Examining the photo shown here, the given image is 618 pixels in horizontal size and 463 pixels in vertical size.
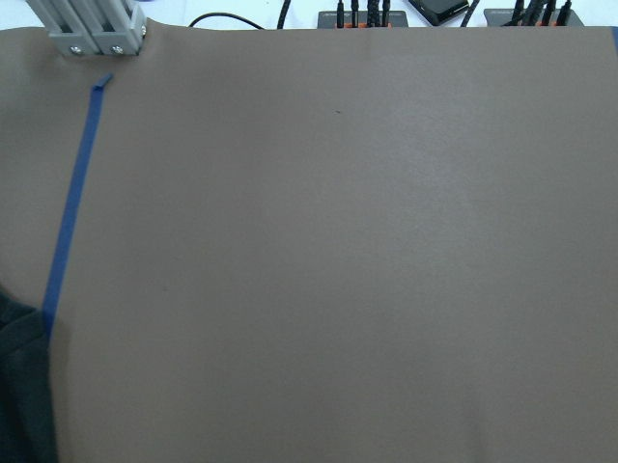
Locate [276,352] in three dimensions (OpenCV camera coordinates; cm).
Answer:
(-2.0, 7.4, 27.1)

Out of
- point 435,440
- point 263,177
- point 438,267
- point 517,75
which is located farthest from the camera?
point 517,75

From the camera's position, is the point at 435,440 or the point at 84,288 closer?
the point at 435,440

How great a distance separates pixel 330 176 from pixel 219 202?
0.079 m

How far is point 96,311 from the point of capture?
285 millimetres

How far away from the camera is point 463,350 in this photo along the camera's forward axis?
10.52 inches

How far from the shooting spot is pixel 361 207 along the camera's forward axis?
0.995 feet

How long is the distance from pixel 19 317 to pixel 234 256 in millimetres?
140

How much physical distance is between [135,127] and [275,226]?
134 millimetres

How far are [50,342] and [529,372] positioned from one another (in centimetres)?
29.1

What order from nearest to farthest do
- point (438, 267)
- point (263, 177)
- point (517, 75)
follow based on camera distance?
point (438, 267)
point (263, 177)
point (517, 75)

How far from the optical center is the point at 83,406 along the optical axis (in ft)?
0.867

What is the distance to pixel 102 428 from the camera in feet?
0.851

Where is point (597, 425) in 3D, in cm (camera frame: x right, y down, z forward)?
(16.1, 11.0, 25.0)

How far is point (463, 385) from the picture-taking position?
26.0cm

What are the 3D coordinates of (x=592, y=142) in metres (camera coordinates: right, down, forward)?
(0.199, -0.062, 0.315)

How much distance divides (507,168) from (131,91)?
0.932 ft

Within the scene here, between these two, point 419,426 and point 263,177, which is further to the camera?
point 263,177

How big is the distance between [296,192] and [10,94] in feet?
0.800

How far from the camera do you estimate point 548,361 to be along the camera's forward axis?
26.3cm

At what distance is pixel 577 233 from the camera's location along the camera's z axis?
291 mm

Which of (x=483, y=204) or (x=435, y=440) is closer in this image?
(x=435, y=440)

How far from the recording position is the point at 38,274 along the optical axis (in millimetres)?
295
